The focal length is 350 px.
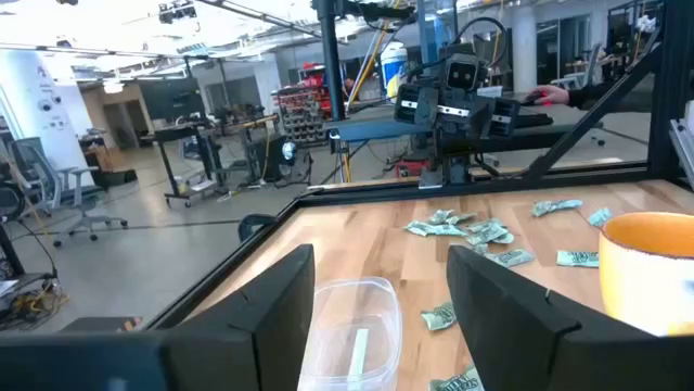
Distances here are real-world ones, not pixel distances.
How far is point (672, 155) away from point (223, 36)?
4.109 meters

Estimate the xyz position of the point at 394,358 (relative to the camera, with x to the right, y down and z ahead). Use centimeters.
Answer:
(3.5, 12.6, 27.7)

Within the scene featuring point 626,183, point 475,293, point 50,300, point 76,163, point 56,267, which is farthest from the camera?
point 76,163

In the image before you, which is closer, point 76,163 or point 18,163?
point 18,163

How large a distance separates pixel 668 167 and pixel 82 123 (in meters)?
4.926

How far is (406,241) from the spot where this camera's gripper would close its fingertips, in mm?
340

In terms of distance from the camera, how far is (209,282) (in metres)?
0.419

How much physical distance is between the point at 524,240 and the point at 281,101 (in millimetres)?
3371

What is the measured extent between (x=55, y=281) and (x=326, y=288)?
2710 millimetres

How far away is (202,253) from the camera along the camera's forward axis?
7.377ft

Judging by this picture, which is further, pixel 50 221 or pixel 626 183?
pixel 50 221

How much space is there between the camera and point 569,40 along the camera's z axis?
3.037 metres

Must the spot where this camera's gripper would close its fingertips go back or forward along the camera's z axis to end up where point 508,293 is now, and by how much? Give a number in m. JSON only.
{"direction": "back", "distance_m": 0.037}

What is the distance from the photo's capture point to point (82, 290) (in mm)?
2095

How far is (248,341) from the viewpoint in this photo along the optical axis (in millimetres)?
56

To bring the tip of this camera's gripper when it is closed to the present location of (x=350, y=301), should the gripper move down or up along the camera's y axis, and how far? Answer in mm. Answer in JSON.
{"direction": "down", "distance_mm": 84}

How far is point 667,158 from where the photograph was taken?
0.531m

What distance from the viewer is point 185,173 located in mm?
3799

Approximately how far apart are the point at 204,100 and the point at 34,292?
7.714ft

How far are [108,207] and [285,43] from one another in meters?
2.491

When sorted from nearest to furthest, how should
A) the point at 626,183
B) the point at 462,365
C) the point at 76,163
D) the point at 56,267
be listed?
the point at 462,365 < the point at 626,183 < the point at 56,267 < the point at 76,163

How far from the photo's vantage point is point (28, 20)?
347.9 cm

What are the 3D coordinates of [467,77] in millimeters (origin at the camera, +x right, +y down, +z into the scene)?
(168, -173, 499)

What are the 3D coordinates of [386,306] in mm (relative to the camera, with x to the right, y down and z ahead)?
(35, 104, 340)

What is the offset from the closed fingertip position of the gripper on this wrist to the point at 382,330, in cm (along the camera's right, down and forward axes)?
(1.8, 9.8, 20.2)

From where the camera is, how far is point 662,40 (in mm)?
512

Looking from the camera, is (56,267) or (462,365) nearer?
(462,365)
